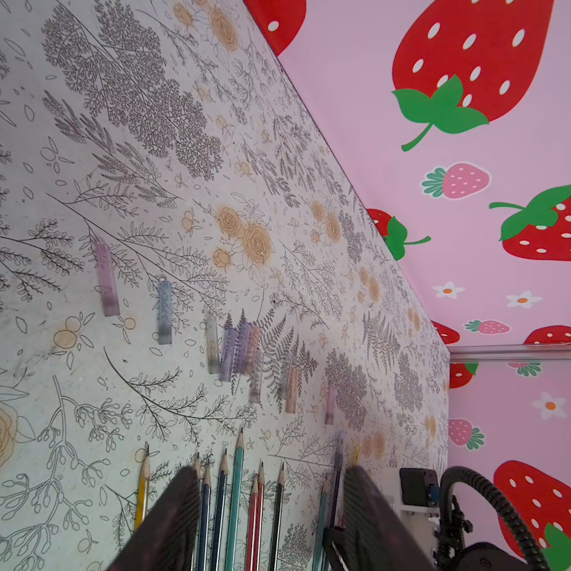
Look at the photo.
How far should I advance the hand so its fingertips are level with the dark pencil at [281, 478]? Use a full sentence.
The dark pencil at [281, 478] lies ahead of the gripper tips, along the gripper axis, by 6.0 in.
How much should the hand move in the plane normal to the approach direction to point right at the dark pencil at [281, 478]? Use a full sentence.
Aligning the claw with the dark pencil at [281, 478] in the end effector's frame takes 0.3 in to the right and 8.6 in down.
